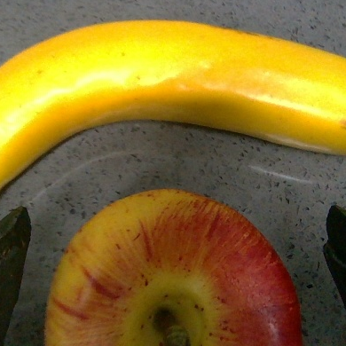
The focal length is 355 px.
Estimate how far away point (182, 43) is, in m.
0.137
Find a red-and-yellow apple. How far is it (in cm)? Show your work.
Location: (175, 279)
Opposite edges: (57, 267), (285, 267)
Span in pixels = 285 − 57 = 228 px
Physical span ≈ 5.5 cm
Distance = focal length × physical span ÷ span in pixels = 355 × 5.5 ÷ 228 = 8.6 cm
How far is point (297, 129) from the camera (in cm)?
13.2
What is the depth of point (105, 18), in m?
0.197
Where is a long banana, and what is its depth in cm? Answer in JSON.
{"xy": [167, 93], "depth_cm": 13.6}
